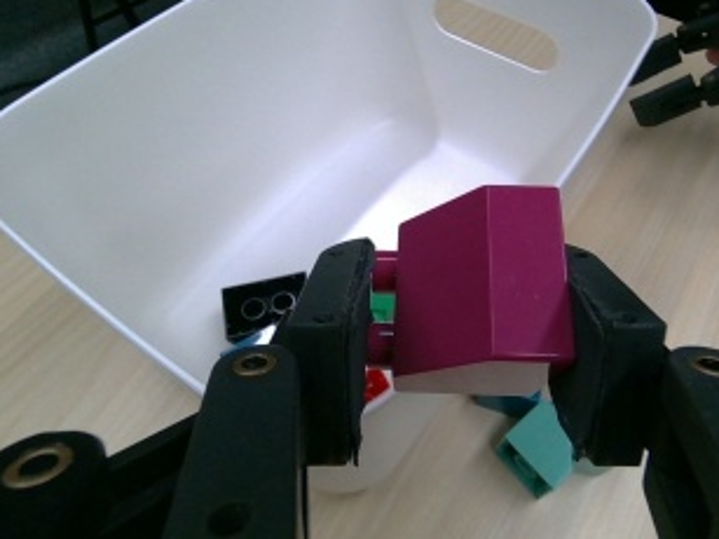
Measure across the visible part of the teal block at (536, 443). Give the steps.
True size ≈ 3.2 cm
Edge pixels: (517, 424), (568, 475)
Size in pixels = √((568 - 517)² + (475 - 424)²) = 72 px
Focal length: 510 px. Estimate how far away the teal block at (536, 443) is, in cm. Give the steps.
Depth = focal length · true size / size in pixels = 510 · 3.2 / 72 = 22.7 cm
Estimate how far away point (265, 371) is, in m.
0.07
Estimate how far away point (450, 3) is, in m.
0.50
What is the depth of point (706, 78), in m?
0.31
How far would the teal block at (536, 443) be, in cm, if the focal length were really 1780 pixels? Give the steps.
Depth = focal length · true size / size in pixels = 1780 · 3.2 / 72 = 79.1 cm
